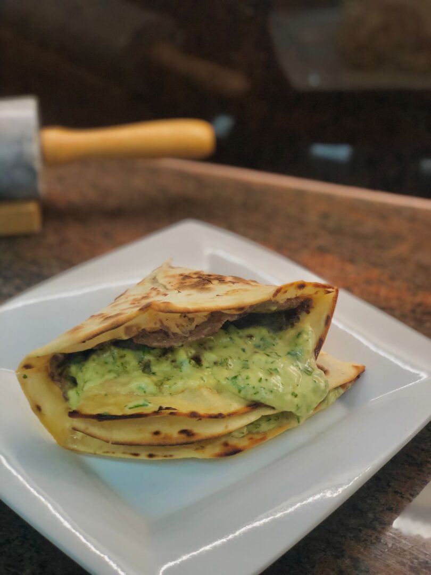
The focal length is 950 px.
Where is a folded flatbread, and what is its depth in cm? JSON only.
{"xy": [189, 367], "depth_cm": 38.8}
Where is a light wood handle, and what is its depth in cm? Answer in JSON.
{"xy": [130, 140], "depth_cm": 61.8}
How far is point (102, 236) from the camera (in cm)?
61.2
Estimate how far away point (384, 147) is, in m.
0.636
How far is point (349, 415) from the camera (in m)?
0.399
